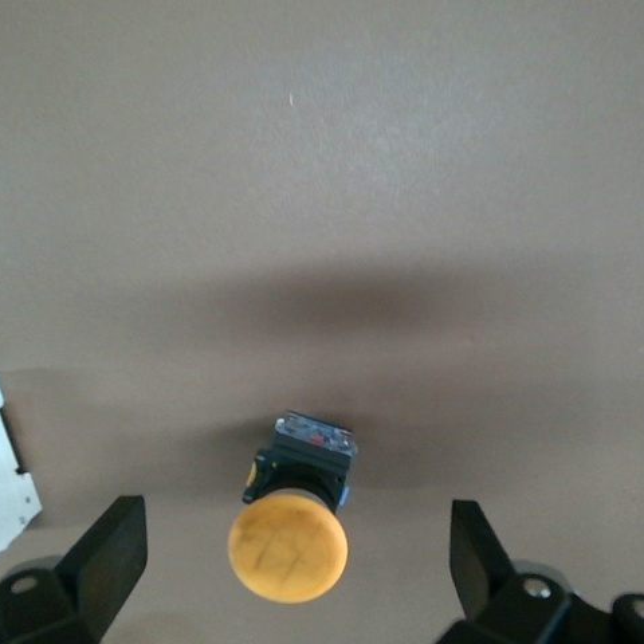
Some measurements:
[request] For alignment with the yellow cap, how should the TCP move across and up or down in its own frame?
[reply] Left 5 mm, down 12 mm.
